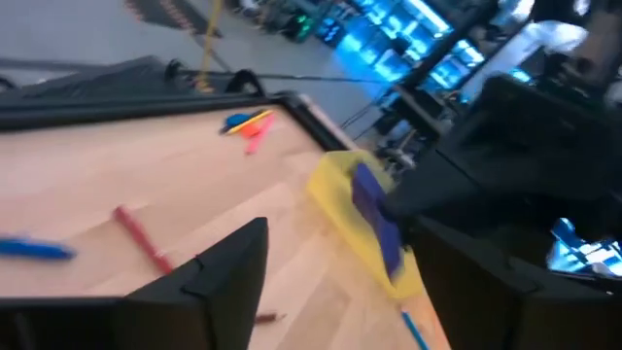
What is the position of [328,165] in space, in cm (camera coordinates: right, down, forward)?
(2.5, -2.1, 50.5)

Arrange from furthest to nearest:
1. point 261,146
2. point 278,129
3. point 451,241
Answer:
point 278,129
point 261,146
point 451,241

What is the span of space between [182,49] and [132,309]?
2.896 meters

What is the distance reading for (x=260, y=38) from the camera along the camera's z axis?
13.413 ft

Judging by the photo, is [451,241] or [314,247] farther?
[314,247]

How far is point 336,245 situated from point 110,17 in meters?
2.546

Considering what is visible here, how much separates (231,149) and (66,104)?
206 millimetres

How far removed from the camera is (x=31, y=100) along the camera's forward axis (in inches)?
11.65

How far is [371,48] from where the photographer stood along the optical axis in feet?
16.233

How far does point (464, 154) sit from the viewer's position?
5.18 inches

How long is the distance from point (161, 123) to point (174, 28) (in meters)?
2.748

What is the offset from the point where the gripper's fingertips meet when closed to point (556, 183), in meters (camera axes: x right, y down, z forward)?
(0.079, -0.017, 0.005)

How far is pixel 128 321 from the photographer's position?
0.123 feet

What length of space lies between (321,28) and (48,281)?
5631 mm

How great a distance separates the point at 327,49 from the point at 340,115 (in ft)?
6.796

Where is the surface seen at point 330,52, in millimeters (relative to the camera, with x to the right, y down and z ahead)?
(297, -2138, 5342)

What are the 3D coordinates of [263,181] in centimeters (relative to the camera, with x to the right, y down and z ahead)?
(-7.4, 0.4, 46.9)

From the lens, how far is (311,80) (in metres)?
4.109

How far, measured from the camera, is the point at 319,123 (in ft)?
2.395

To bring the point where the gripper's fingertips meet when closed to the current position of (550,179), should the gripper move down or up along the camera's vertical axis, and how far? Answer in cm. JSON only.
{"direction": "up", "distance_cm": 1.9}

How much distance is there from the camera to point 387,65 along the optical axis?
4.950m

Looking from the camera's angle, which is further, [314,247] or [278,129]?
[278,129]

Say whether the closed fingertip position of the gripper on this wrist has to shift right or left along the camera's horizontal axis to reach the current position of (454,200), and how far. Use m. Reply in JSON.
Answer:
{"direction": "right", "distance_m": 0.045}

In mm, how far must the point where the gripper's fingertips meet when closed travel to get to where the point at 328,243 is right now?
363

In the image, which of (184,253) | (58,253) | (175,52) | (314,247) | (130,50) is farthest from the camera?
(175,52)

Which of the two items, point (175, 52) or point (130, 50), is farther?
point (175, 52)

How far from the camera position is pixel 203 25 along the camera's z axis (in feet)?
10.366
